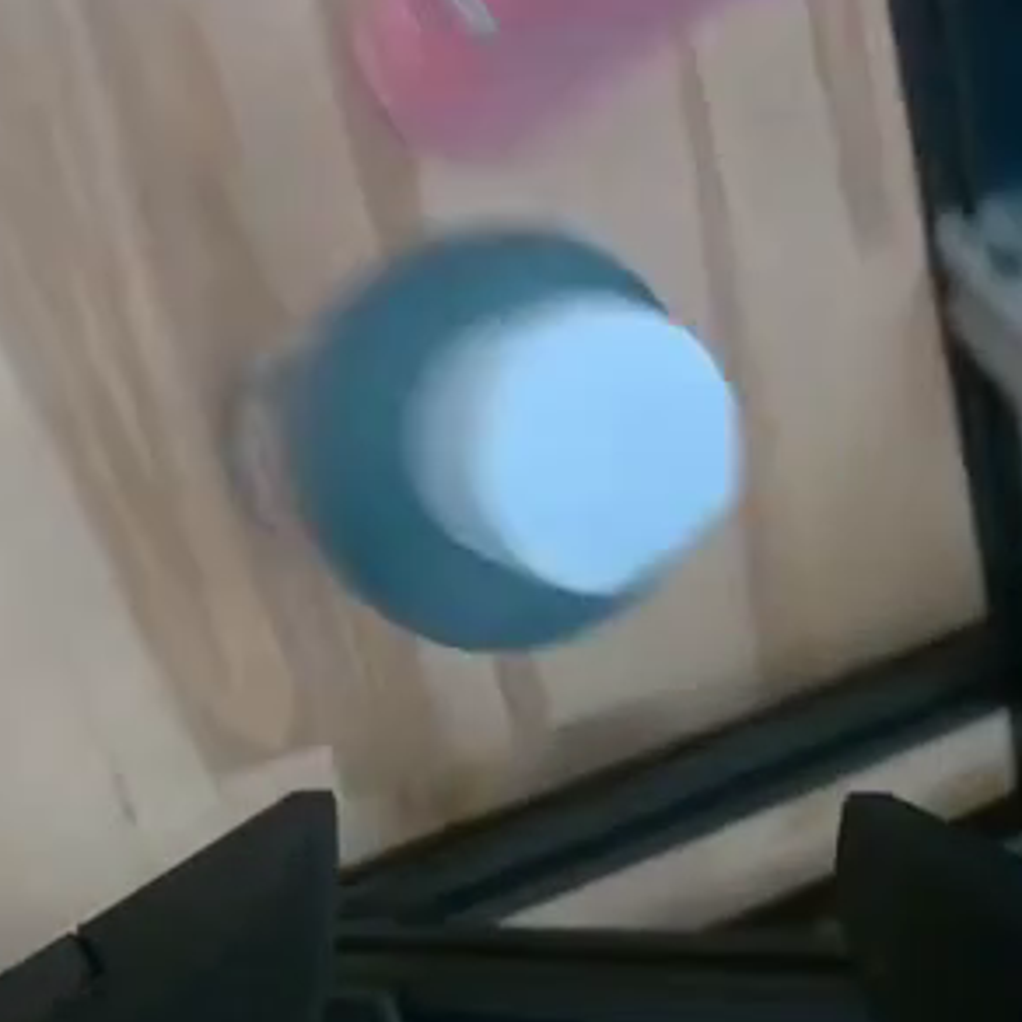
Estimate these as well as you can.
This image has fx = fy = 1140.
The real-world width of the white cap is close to 1.2 inches.
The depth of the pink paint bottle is 9.8 inches.
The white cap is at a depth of 4.2 inches.
